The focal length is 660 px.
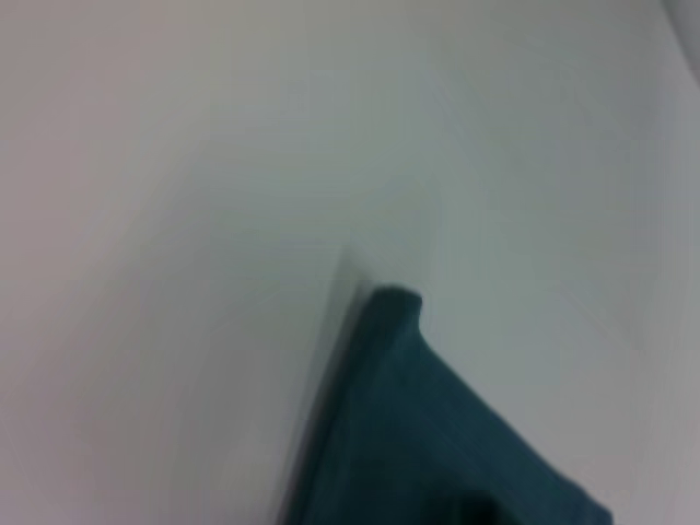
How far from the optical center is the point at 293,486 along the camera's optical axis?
18.4 centimetres

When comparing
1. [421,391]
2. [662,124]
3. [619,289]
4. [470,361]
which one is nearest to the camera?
[421,391]

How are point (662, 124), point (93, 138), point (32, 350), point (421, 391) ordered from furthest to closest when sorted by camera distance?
point (662, 124) → point (421, 391) → point (93, 138) → point (32, 350)

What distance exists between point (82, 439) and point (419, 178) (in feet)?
0.58

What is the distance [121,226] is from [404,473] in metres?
0.12

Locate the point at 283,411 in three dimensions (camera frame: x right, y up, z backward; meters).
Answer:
(-0.017, -0.041, -0.188)

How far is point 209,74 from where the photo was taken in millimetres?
197

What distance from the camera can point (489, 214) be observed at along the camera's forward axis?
323 mm

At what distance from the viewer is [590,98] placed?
1.656ft

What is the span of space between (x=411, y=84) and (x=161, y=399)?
19.0 centimetres

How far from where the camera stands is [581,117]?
0.48 meters

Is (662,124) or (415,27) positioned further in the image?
(662,124)

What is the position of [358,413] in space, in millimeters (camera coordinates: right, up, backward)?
(5, -45, -206)

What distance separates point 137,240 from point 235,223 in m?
0.03

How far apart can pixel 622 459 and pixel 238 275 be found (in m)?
0.29

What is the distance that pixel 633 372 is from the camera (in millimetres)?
430

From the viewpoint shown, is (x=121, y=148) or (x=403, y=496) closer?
(x=121, y=148)

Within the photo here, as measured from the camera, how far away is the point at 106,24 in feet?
0.57

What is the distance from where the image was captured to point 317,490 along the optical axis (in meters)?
0.19

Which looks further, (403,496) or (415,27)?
(415,27)

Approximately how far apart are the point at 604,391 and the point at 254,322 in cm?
26.7

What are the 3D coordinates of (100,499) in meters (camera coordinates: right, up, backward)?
(-0.051, -0.049, -0.142)

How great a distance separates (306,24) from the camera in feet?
0.80
